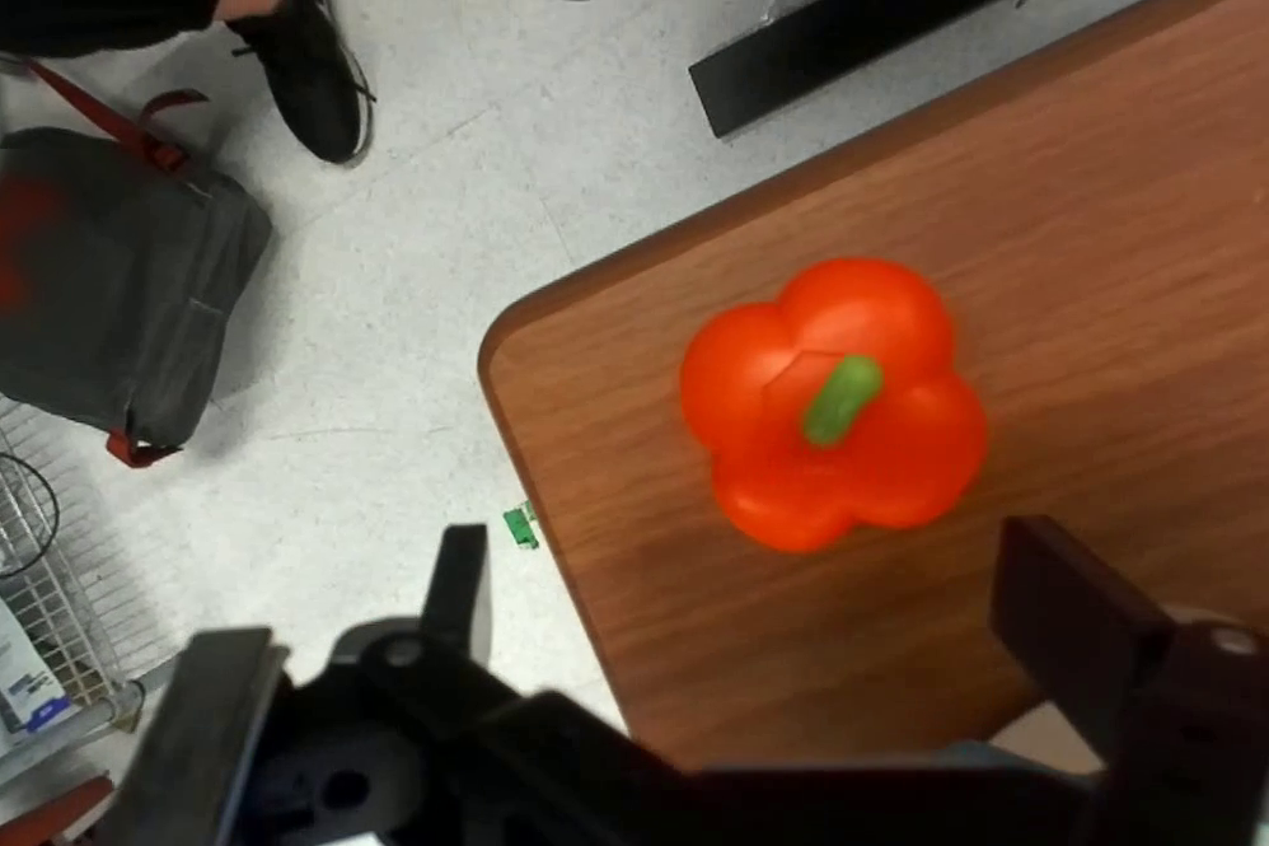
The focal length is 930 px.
For a two-finger grasp, how wide is the red pepper at pixel 830,407?
1: 2 centimeters 2: 8 centimeters 3: 4 centimeters
3
What's the z-distance of the red pepper at pixel 830,407 from the camera?
1: 14 centimeters 2: 8 centimeters
1
